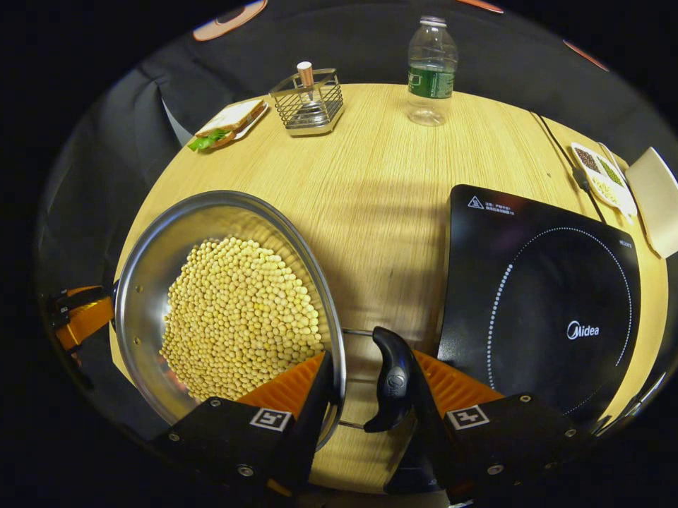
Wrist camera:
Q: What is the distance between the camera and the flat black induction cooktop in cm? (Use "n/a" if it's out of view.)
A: 11.1 cm.
